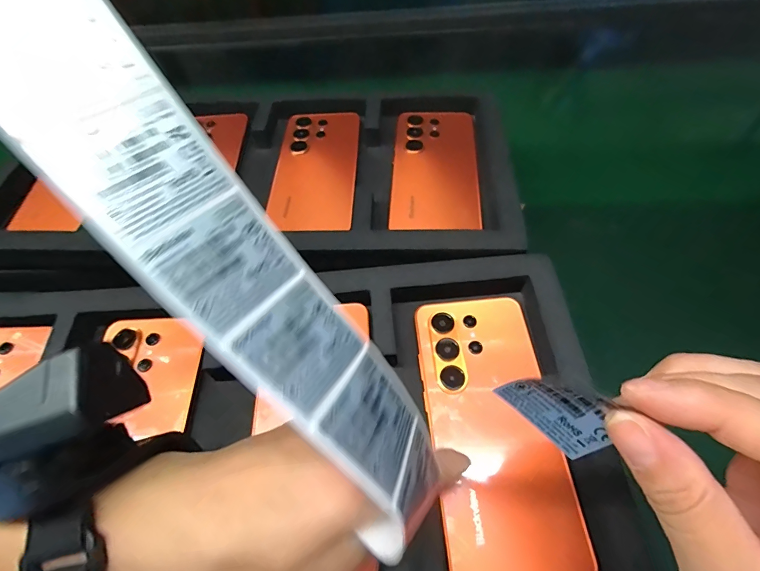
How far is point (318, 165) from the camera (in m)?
0.369
